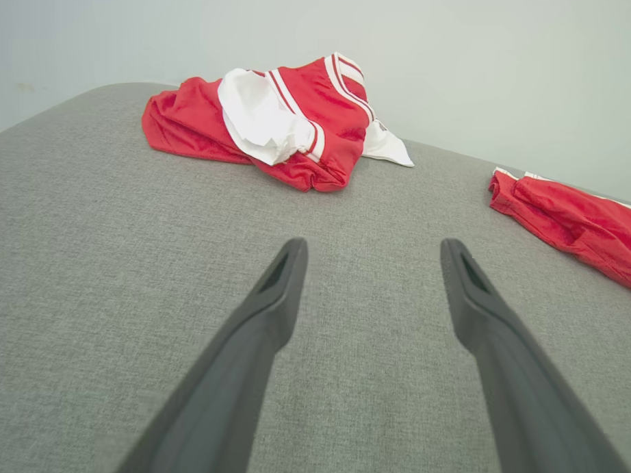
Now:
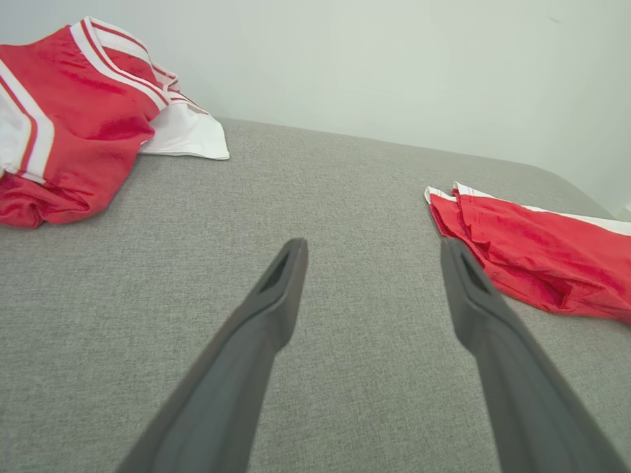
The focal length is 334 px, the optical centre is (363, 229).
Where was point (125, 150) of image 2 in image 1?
[357, 148]
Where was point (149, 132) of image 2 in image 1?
[362, 139]
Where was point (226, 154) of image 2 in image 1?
[410, 163]
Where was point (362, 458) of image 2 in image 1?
hidden
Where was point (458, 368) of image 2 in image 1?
[612, 359]
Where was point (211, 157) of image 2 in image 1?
[401, 164]
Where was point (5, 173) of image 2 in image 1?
[297, 152]
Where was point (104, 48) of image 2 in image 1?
[342, 76]
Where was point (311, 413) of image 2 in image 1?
hidden
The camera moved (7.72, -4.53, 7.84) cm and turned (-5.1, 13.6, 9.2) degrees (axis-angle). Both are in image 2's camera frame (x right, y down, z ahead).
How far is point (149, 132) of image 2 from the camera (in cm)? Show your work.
In image 1: (362, 139)
Lens distortion: small
Without the rotation = (362, 139) rotated by (5.1, -13.6, -9.2) degrees = (262, 110)
Disparity in x = 262 - 149 = 113 px
Pixels from centre = 262 - 363 = -101 px
Depth = (focal length * move right - pixels from centre * move ahead) / disparity = (334 * 7.72 - (-101) * 7.84) / 113 = (2578.48 - (-791.84)) / 113 = 3370.32 / 113 = 29.8 cm
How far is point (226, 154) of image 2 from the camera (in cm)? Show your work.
In image 1: (410, 163)
Lens distortion: small
Without the rotation = (410, 163) rotated by (5.1, -13.6, -9.2) degrees = (317, 131)
Disparity in x = 317 - 226 = 91 px
Pixels from centre = 317 - 363 = -46 px
Depth = (focal length * move right - pixels from centre * move ahead) / disparity = (334 * 7.72 - (-46) * 7.84) / 91 = (2578.48 - (-360.64)) / 91 = 2939.12 / 91 = 32.3 cm
